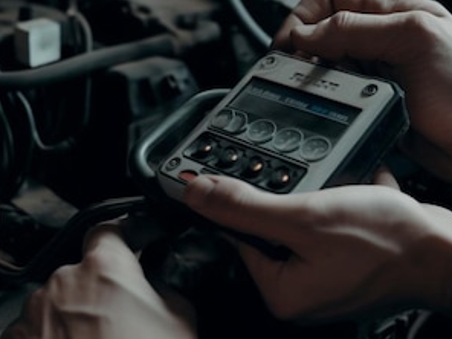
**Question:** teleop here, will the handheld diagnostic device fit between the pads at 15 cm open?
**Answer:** yep

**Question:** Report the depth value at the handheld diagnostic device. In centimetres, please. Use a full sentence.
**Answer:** Looking through the camera, the handheld diagnostic device is about 95.8 cm away.

